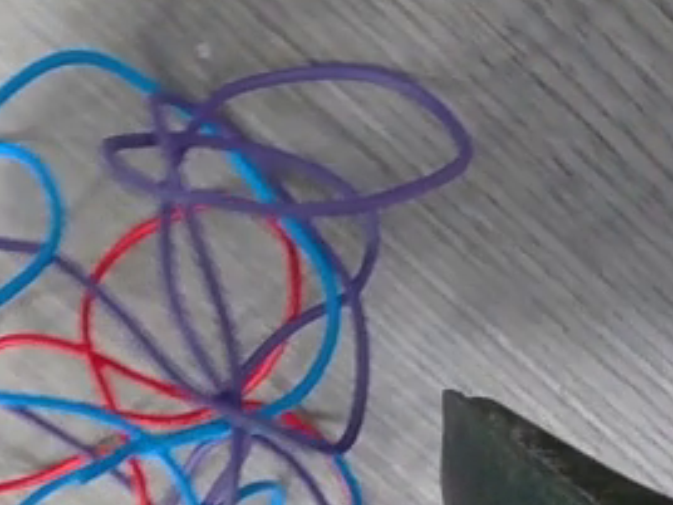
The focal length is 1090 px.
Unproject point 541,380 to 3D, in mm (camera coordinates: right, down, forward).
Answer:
(31, 20, 174)

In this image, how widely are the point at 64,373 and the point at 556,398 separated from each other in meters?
0.084

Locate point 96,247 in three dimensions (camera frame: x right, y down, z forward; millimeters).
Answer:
(-39, -1, 173)

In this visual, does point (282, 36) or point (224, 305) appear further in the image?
point (224, 305)

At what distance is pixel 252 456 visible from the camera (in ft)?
0.630

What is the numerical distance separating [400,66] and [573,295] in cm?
4.3

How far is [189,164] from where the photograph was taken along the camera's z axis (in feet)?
0.535

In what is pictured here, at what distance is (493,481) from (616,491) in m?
0.023

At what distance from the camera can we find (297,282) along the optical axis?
6.67 inches

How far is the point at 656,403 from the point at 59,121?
0.329ft

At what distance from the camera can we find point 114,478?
0.202 m

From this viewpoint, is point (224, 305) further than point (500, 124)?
Yes

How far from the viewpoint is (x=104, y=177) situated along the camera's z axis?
0.166 m

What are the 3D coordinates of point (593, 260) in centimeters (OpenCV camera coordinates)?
(3.6, 0.1, 16.1)

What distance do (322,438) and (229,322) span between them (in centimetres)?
2.7

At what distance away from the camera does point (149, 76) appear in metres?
0.156

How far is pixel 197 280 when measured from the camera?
0.571 ft

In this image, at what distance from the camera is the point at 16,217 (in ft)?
0.566

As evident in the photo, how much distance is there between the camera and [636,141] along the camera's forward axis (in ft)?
0.495
